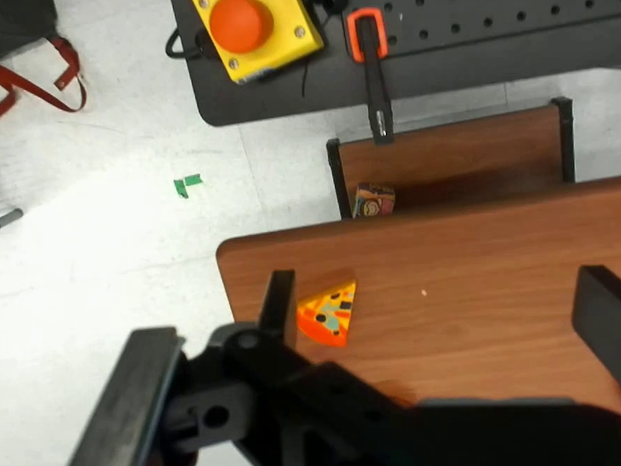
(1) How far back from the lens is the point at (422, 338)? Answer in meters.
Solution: 0.506 m
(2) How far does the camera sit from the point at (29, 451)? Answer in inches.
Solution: 66.4 in
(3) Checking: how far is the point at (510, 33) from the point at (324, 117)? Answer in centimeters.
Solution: 78.6 cm
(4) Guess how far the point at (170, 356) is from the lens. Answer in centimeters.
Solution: 10.8 cm
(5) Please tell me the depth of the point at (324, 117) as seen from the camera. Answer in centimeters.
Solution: 116.9 cm
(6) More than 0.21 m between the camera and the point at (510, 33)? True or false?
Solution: true
